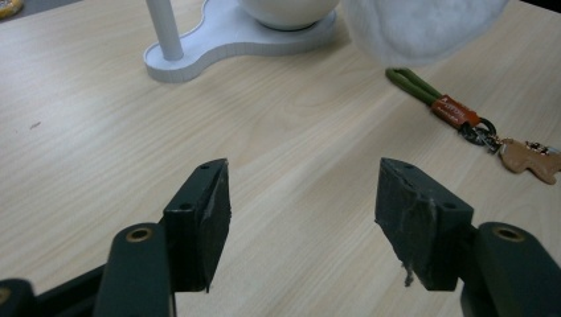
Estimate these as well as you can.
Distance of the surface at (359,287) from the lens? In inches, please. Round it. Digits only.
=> 7
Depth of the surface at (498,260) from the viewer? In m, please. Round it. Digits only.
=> 0.06
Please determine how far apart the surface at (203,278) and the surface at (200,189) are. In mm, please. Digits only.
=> 23
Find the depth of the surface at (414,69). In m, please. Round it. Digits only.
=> 0.32
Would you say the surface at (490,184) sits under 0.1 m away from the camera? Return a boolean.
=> False
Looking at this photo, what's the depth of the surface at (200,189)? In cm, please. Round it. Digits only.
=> 8
